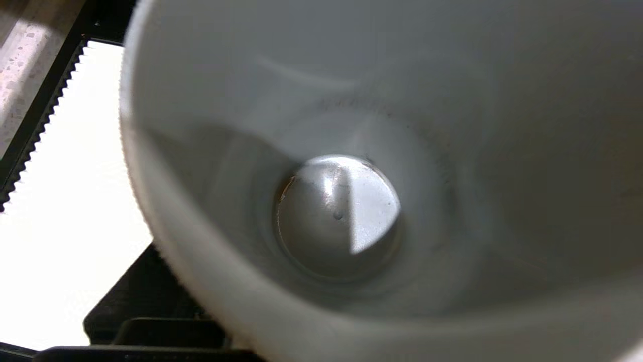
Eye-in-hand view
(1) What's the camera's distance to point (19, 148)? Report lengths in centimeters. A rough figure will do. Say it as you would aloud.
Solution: sixteen centimetres
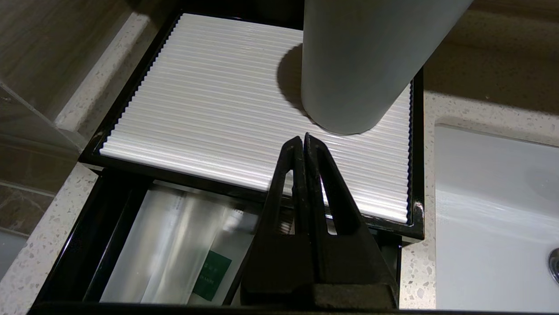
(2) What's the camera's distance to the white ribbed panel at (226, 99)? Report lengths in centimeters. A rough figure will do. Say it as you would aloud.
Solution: twenty-one centimetres
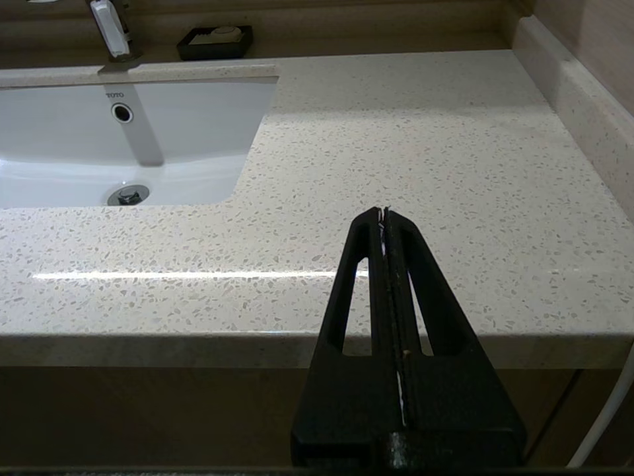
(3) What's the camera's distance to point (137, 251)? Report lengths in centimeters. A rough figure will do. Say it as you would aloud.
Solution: thirty-one centimetres
